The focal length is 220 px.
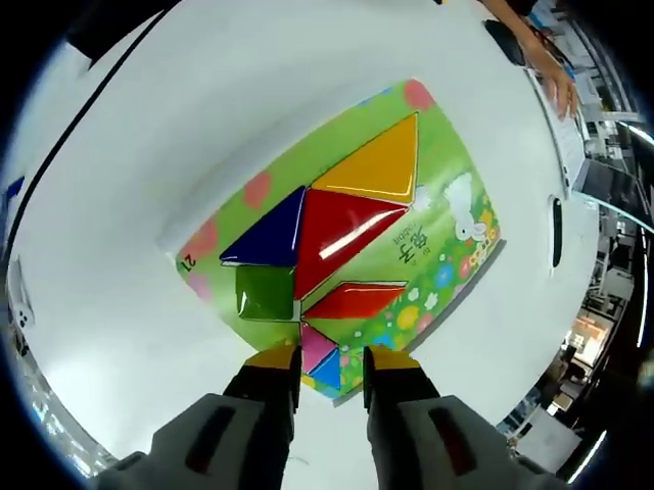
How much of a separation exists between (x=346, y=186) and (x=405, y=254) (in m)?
0.058

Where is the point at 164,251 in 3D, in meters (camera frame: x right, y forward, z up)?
(-0.121, 0.123, -0.003)

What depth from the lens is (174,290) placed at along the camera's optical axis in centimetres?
12.8

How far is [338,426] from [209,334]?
17.7 centimetres

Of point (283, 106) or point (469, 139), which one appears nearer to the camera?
point (283, 106)

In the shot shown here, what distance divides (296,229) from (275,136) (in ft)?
0.224

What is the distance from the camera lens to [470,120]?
0.510 ft

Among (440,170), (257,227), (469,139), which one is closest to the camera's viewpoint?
(257,227)

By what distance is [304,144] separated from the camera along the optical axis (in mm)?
109

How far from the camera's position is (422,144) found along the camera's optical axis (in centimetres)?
12.5

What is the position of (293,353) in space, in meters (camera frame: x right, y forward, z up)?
(-0.019, 0.100, -0.055)

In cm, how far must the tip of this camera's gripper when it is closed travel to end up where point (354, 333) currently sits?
0.8

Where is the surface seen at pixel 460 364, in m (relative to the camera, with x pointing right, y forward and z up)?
(0.164, 0.208, -0.150)

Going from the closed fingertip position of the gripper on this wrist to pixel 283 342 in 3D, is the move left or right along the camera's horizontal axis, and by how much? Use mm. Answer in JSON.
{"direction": "left", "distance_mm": 41}

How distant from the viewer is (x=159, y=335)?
0.422ft

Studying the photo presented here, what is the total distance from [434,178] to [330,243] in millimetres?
86

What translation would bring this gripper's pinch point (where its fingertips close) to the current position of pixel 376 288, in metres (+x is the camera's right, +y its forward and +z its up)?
(0.017, 0.005, 0.029)

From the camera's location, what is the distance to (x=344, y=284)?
0.128 meters

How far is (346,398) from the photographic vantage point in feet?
0.473

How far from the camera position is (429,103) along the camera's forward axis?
0.398 feet

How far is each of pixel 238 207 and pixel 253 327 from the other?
71 mm

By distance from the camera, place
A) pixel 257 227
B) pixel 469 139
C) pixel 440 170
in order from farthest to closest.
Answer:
pixel 469 139, pixel 440 170, pixel 257 227

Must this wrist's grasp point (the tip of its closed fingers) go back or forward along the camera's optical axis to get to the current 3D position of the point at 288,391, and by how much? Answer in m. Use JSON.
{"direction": "back", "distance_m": 0.059}

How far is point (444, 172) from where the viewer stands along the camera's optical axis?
5.24 inches

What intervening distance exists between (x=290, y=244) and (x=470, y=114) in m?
0.214

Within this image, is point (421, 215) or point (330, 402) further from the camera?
point (330, 402)

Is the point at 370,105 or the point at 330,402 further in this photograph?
the point at 330,402
